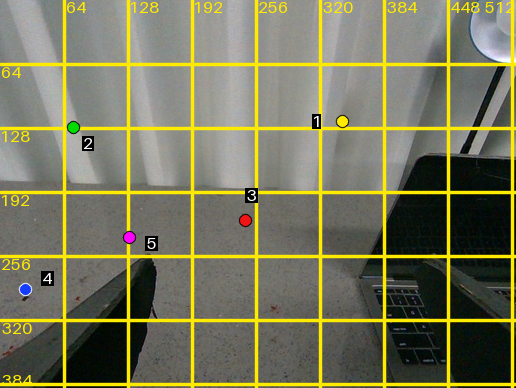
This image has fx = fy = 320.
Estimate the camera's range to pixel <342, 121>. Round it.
0.56 m
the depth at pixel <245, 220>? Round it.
0.54 m
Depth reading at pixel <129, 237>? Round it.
0.49 m
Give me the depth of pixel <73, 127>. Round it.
0.56 m
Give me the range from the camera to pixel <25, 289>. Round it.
0.40 m
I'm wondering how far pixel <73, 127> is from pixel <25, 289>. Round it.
0.29 m
